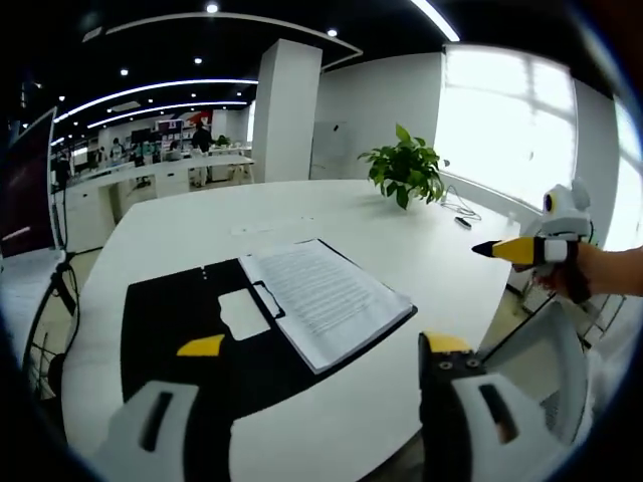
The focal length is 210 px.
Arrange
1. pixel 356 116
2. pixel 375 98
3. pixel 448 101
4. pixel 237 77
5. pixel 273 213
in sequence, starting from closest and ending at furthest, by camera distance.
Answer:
pixel 273 213
pixel 448 101
pixel 375 98
pixel 356 116
pixel 237 77

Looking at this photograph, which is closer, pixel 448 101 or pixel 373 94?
pixel 448 101

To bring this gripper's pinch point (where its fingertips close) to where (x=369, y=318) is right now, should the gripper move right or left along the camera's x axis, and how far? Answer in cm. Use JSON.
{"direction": "right", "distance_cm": 6.7}

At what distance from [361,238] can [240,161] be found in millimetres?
2260

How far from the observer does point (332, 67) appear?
3139mm

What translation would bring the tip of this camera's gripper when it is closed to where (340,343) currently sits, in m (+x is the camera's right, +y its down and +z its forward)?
(0.019, 0.084, 0.150)

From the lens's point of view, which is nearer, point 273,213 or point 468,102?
point 273,213

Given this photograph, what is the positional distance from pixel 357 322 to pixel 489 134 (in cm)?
251.4

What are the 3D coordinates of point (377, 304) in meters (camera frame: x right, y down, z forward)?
(0.090, 0.110, 0.340)

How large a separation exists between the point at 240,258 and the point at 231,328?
0.19m

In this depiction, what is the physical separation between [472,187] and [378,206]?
5.713 ft

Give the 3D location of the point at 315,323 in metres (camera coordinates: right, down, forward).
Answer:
(-0.012, 0.123, 0.296)

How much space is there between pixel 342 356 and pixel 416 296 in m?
0.22

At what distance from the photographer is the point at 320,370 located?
23.0 centimetres

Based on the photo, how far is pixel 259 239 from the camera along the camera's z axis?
537 millimetres

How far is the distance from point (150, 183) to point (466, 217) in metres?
6.20

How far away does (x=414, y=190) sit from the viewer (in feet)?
2.96

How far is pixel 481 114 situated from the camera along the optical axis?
1.54m

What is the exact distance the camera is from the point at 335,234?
1.990 ft

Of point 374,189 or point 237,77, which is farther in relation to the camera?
point 237,77

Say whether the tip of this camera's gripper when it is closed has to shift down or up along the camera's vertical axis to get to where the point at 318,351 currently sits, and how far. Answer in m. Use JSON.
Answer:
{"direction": "down", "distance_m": 0.088}

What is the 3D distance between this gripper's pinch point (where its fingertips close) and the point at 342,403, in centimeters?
15.6

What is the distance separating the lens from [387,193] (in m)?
0.87

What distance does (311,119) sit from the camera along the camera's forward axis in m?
2.80

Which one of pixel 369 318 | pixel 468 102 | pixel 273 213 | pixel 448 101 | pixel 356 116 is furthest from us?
pixel 356 116

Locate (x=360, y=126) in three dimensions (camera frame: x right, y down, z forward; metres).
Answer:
(0.568, -1.800, 2.949)

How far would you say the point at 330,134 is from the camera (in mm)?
3333
